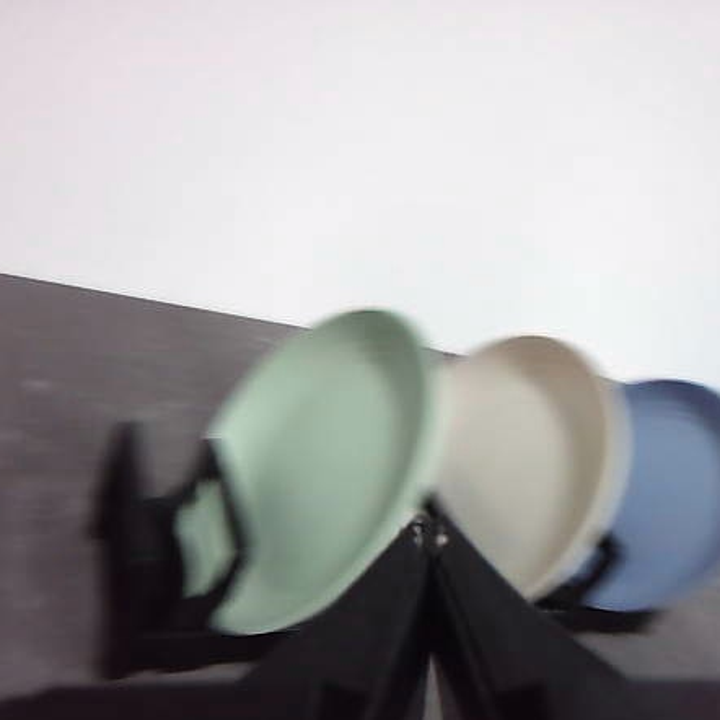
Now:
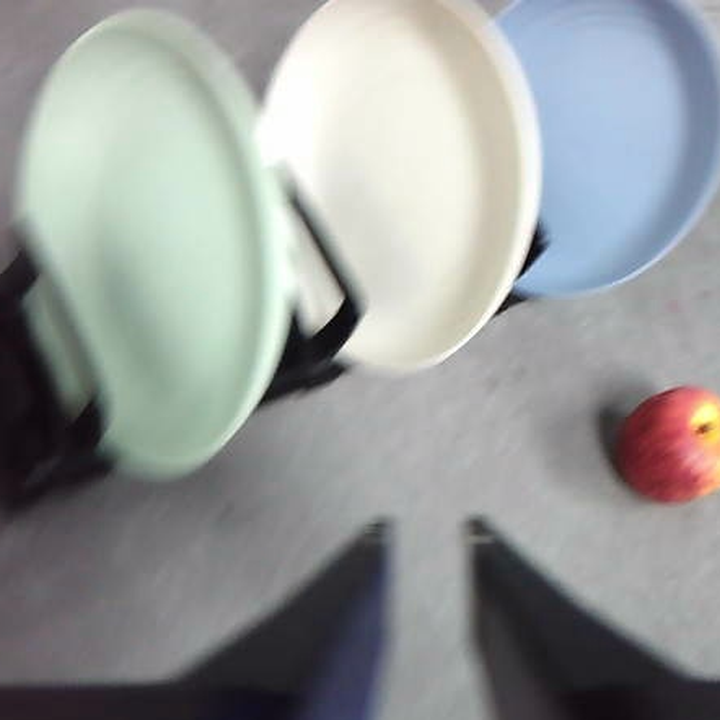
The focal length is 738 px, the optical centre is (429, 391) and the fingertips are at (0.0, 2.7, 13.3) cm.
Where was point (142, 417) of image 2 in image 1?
[257, 603]
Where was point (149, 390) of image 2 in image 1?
[270, 580]
